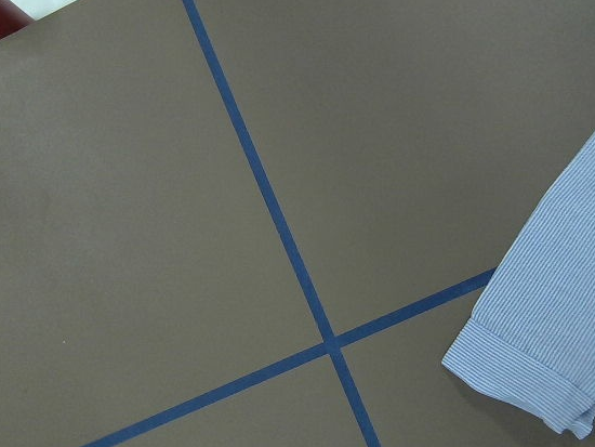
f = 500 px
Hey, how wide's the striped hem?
0.037 m
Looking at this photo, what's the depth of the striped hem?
0.382 m
